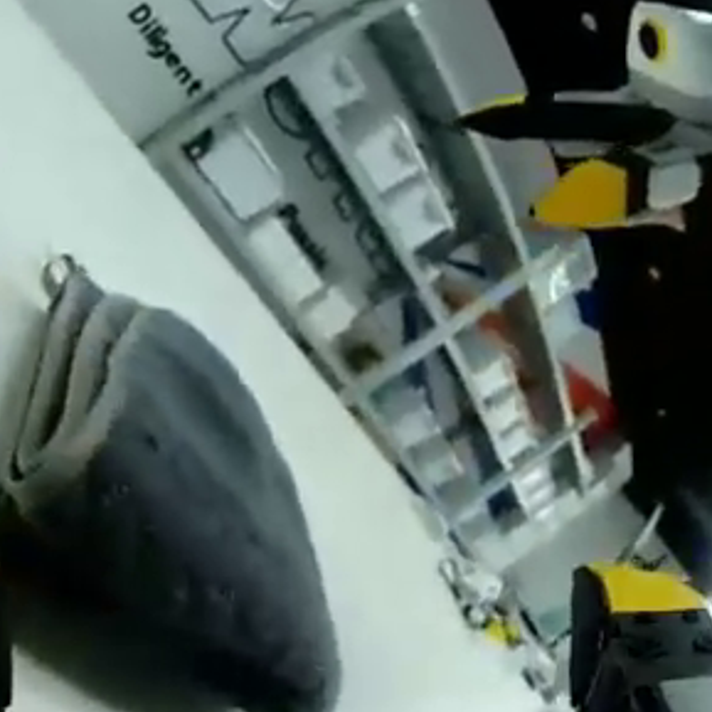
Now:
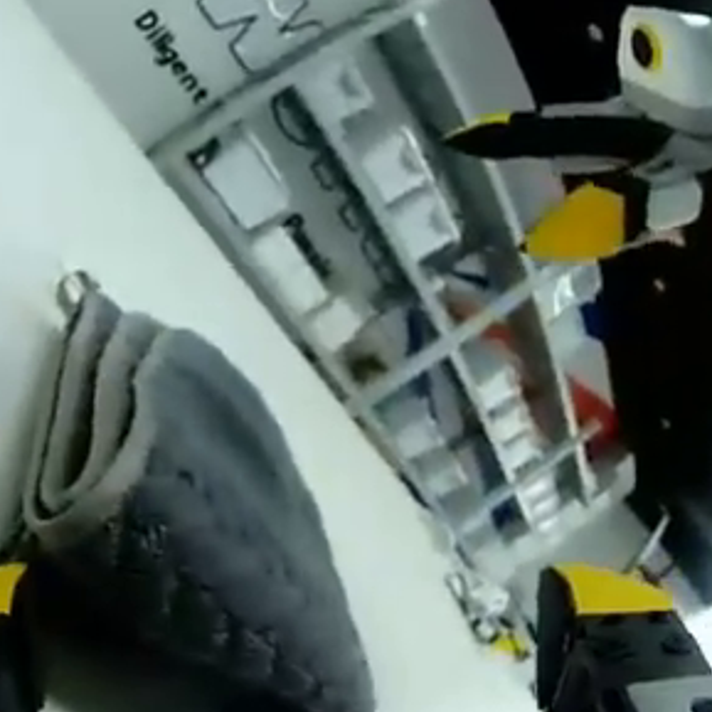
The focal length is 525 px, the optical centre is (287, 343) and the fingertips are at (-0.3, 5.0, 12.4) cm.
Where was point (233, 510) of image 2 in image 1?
[199, 477]
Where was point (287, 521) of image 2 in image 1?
[258, 491]
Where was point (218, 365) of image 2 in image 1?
[195, 343]
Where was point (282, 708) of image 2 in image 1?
[247, 668]
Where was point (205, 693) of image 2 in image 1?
[175, 653]
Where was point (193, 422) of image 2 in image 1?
[166, 395]
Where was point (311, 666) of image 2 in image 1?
[274, 626]
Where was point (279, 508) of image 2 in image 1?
[251, 479]
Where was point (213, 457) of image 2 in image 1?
[183, 428]
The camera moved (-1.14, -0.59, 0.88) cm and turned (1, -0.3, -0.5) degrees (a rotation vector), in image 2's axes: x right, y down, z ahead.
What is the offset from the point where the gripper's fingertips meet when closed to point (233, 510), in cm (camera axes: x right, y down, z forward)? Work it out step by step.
Match in image 1: (199, 477)
Lens distortion: small
Corrected for the turn = (199, 477) rotated by (-1, 0.3, 0.5) degrees = (200, 486)
Shift in x = 200 - 233 = -33 px
Pixels from centre = 200 - 287 = -87 px
Depth = (focal length × move right - pixels from centre × move ahead) / shift = (525 × (-1.14) - (-87) × 0.88) / (-33) = (-598.5 - (-76.56)) / (-33) = -521.94 / (-33) = 15.8 cm
Right of the camera ≈ -1.7 cm
Down from the camera ≈ 5.2 cm
Offset = (right, down, depth) - fingertips = (-1.7, 5.2, 15.8) - (-0.3, 5.0, 12.4) = (-1.4, 0.2, 3.4) cm
Between the fingers? no
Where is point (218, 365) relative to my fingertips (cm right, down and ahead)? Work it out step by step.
Match in image 1: (195, 343)
Lens distortion: small
Corrected for the turn = (195, 343) rotated by (-1, 0.3, 0.5) degrees = (198, 351)
Shift in x = 198 - 218 = -20 px
Pixels from centre = 198 - 287 = -89 px
Depth = (focal length × move right - pixels from centre × move ahead) / shift = (525 × (-1.14) - (-89) × 0.88) / (-20) = (-598.5 - (-78.32)) / (-20) = -520.18 / (-20) = 26.0 cm
Right of the camera = (x - centre x) × depth / focal length = (218 - 287) × 26.0 / 525 = -3.4 cm
Down from the camera = (y - centre y) × depth / focal length = (365 - 343) × 26.0 / 525 = 1.1 cm
Offset = (right, down, depth) - fingertips = (-3.4, 1.1, 26.0) - (-0.3, 5.0, 12.4) = (-3.1, -3.9, 13.6) cm
Between the fingers? no
